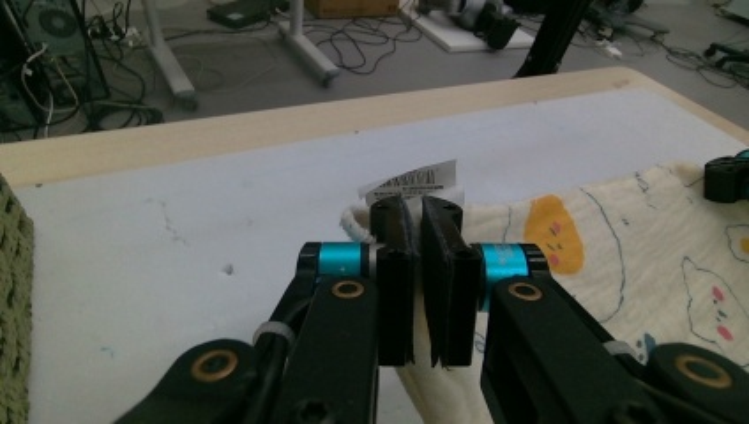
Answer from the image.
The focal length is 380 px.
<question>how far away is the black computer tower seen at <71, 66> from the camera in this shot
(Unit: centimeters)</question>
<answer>120.1 cm</answer>
